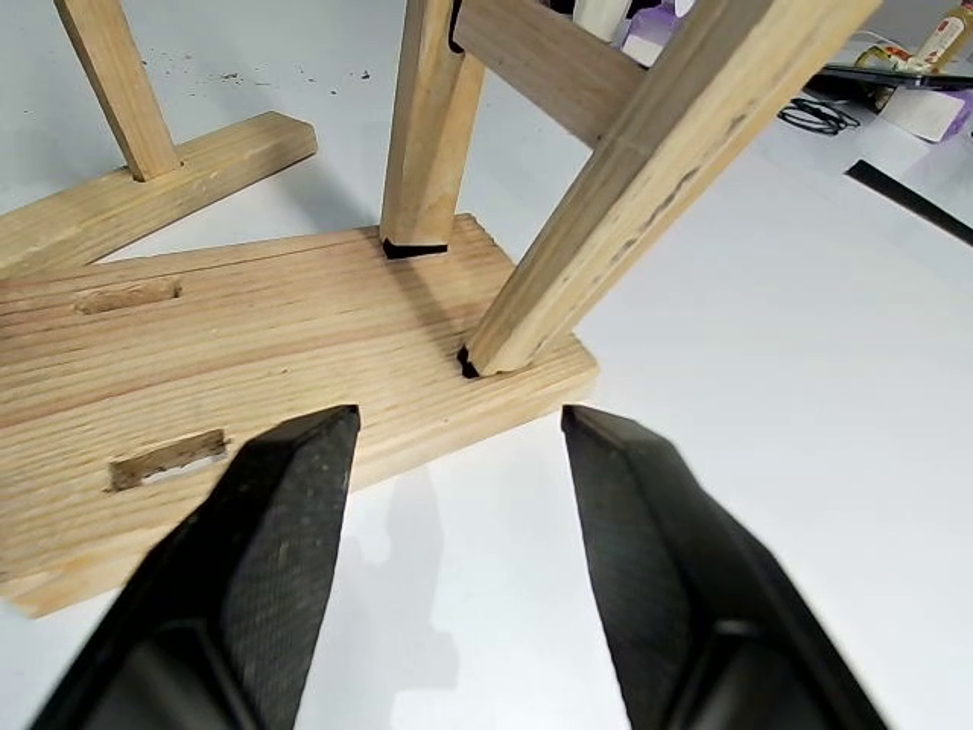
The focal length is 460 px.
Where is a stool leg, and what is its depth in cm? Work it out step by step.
Location: (96, 23)
Endpoints: (96, 92), (144, 72)
Size in the image = √((144 - 96)² + (92 - 72)²) = 52 px
True size ≈ 2.4 cm
Depth = focal length × true size / size in the image = 460 × 2.4 / 52 = 21.2 cm
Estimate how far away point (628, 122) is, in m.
0.118
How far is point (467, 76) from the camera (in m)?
0.191
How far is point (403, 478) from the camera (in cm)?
18.2
